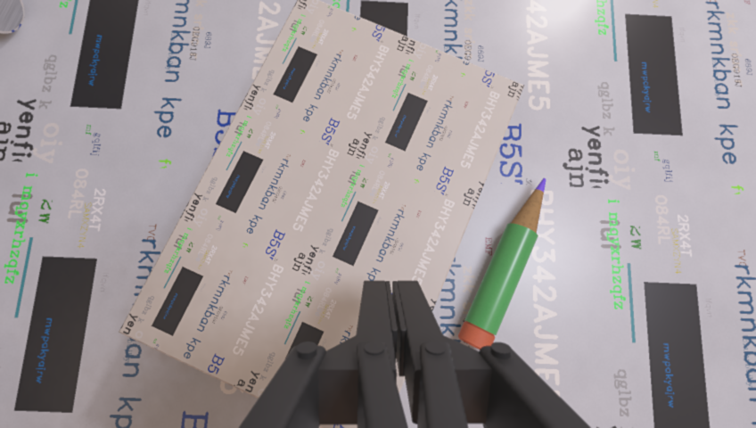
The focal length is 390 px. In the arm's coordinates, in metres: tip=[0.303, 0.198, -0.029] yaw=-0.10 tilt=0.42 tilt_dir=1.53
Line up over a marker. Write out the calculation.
Marker: pixel (503, 274)
Going straight down, the gripper lands at: (386, 295)
Offset right in the picture: about 0.058 m
Offset up in the picture: about 0.010 m
Picture right, in the arm's axes = (cos(yaw), sin(yaw)) = (cos(-0.10), sin(-0.10)) = (0.995, -0.100)
Picture up, in the arm's axes = (-sin(yaw), cos(yaw)) = (0.100, 0.995)
Move = offset right * picture right + offset up * picture up = 0.058 * (0.995, -0.100) + 0.010 * (0.100, 0.995) = (0.059, 0.004) m
Target = tip + move = (0.303, 0.198) + (0.059, 0.004) = (0.362, 0.202) m
Distance to move = sqrt(0.059^2 + 0.004^2) = 0.059 m
Lined up before the move (within 0.02 m)? 0.059 >= 0.02, so no
